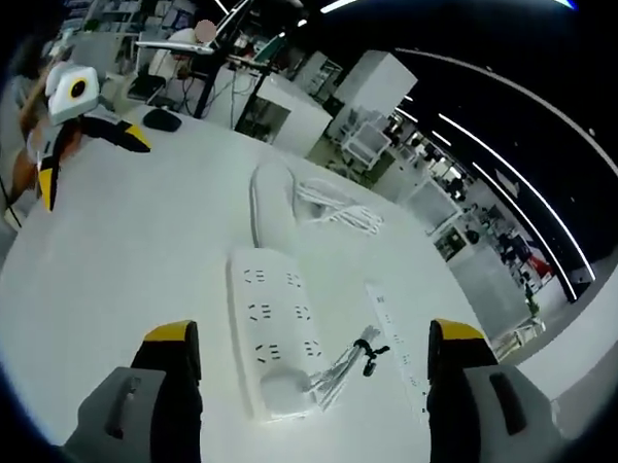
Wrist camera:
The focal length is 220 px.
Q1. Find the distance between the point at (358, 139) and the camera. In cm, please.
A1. Estimated at 270 cm.

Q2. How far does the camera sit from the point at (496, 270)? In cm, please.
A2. Approximately 74 cm.

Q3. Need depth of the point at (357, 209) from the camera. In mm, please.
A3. About 479 mm.

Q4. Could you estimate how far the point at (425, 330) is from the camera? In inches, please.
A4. Looks like 16 in.

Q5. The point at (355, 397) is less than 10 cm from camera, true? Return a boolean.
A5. false

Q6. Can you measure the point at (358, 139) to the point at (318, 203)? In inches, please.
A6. The distance is about 103 in.

